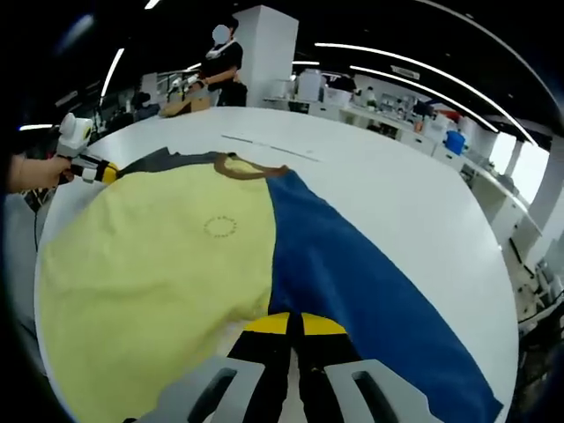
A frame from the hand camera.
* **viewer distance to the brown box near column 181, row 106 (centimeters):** 88.5
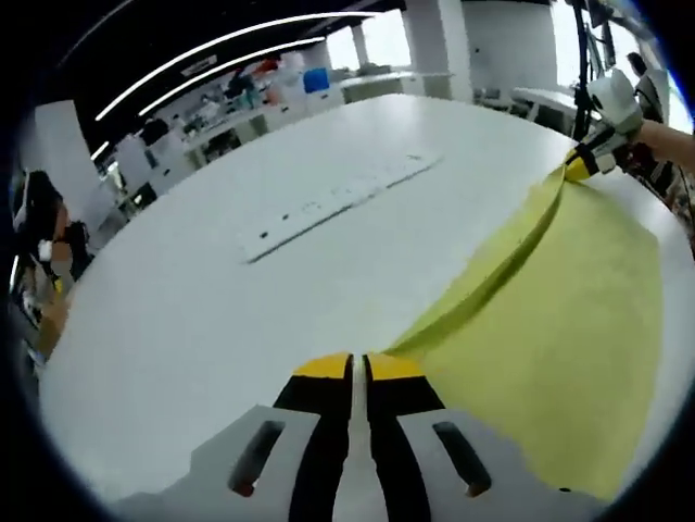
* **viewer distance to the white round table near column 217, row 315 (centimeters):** 18.1
